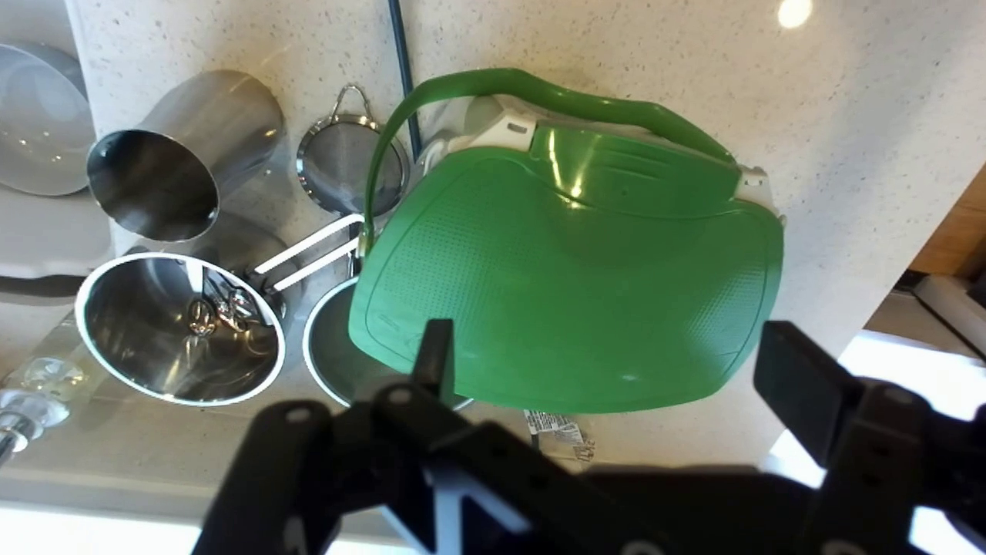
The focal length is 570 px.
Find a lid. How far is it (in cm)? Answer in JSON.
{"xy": [570, 286], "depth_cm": 32.9}
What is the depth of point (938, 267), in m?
1.77
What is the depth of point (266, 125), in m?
0.47
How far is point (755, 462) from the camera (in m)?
0.80
